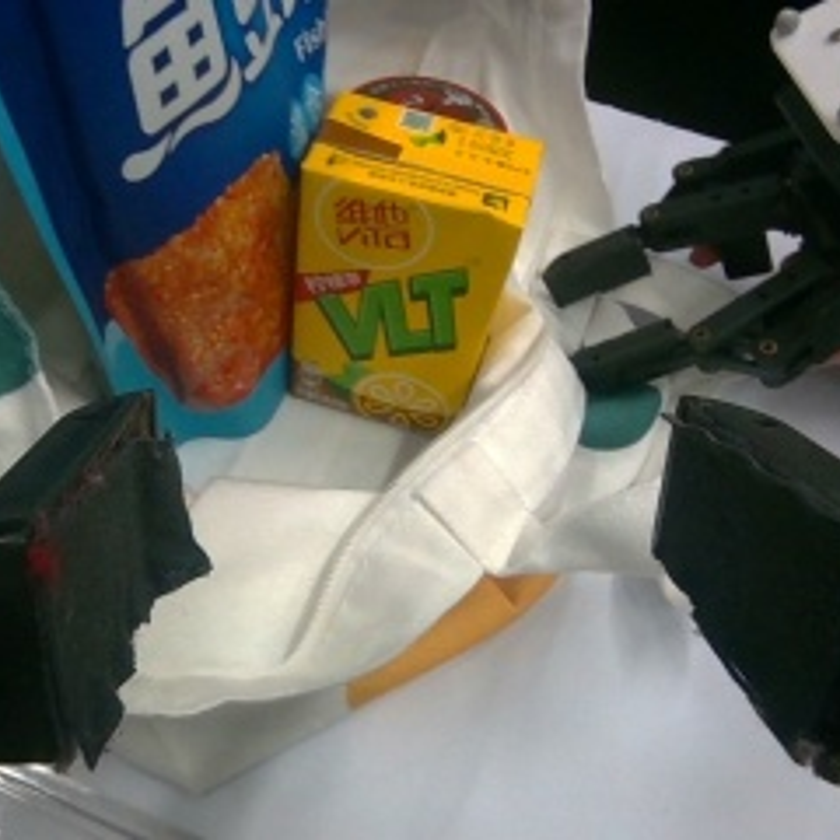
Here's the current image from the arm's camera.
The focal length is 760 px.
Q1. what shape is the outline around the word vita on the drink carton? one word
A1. circle

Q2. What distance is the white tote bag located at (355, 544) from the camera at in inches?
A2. 7.8

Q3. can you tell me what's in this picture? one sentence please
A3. black robot grippers are around an open white fabric bag that has a yellow vita vlt drink carton and a blue snack pouch in it.

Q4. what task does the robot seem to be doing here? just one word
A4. packing

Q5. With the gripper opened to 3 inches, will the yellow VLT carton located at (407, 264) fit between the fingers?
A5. yes

